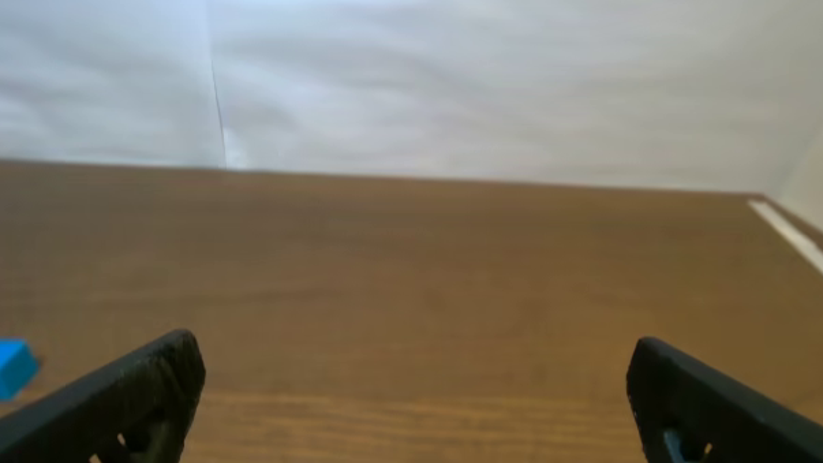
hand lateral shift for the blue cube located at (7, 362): 27 centimetres left.
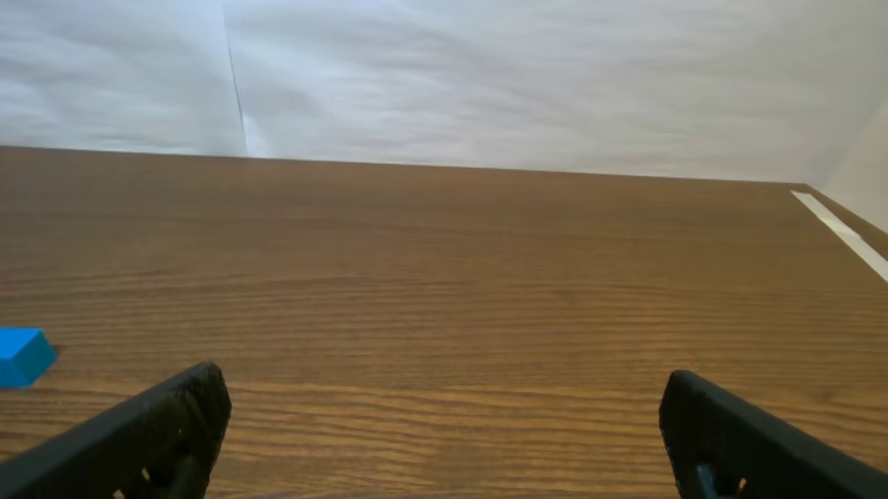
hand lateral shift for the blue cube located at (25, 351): 26 centimetres left.
